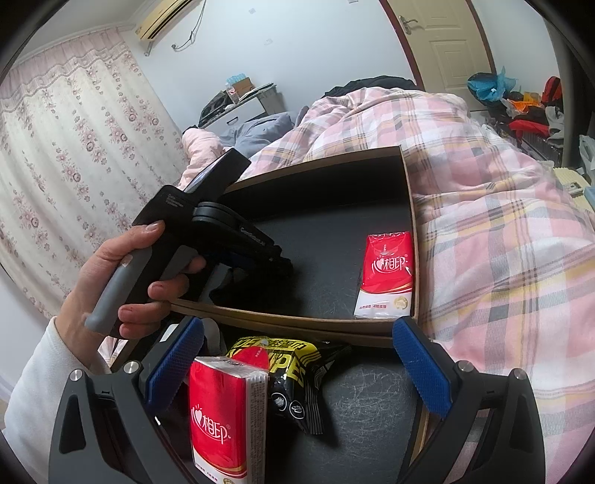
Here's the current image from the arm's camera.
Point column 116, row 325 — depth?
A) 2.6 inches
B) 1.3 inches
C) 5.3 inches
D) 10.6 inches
C
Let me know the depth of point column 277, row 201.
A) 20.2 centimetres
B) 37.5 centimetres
B
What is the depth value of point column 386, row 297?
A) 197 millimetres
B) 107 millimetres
A
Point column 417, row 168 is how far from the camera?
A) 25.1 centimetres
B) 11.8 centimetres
A
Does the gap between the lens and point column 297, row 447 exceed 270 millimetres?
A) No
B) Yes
A
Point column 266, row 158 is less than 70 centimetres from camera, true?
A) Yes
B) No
A
